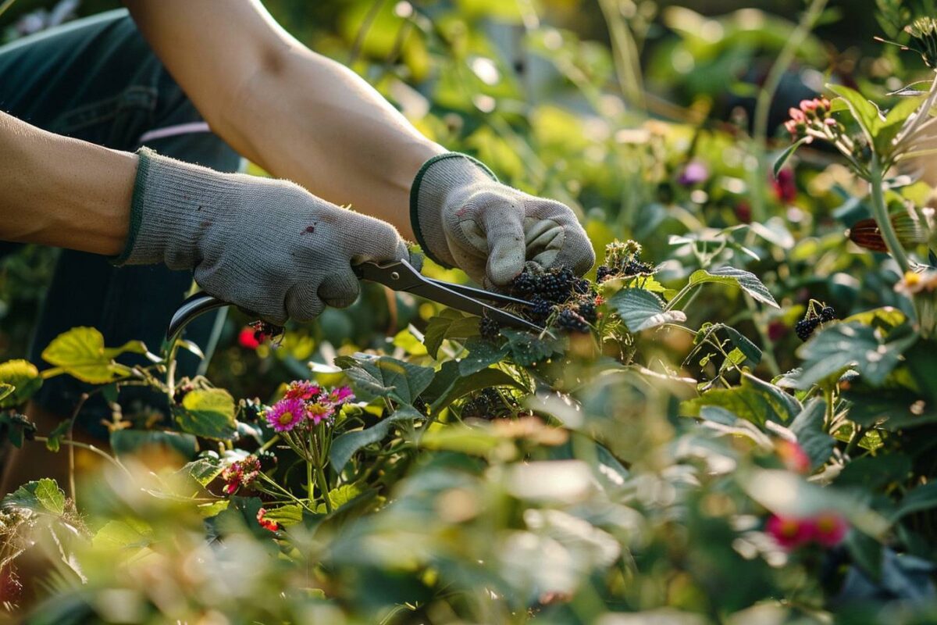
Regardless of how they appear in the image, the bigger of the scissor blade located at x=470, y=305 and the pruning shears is the pruning shears.
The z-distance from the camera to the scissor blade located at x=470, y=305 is 79.8 cm.
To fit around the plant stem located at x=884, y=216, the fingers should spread 0.7 cm.
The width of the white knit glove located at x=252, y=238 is 8.3 cm.
